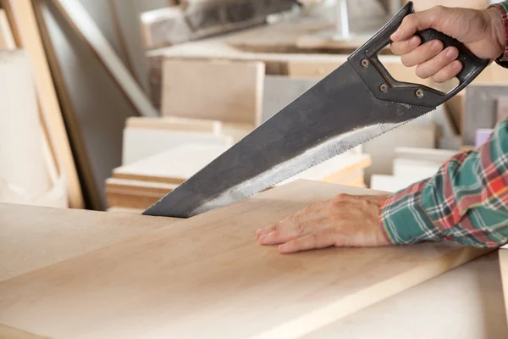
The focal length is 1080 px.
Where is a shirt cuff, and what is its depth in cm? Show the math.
Pixel: (407, 217)
Opposite edges: (399, 191), (416, 242)
Apparent size = √((416 - 399)² + (242 - 191)²) = 54 px
True size ≈ 7.3 cm
Depth = focal length · true size / apparent size = 1080 · 7.3 / 54 = 146.0 cm
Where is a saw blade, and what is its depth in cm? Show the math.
Pixel: (290, 143)
Opposite edges: (146, 214), (433, 108)
Apparent size = √((433 - 146)² + (214 - 108)²) = 306 px
True size ≈ 47.0 cm
Depth = focal length · true size / apparent size = 1080 · 47.0 / 306 = 165.9 cm
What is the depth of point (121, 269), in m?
1.484
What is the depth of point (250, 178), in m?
1.699
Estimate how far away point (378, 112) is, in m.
1.613
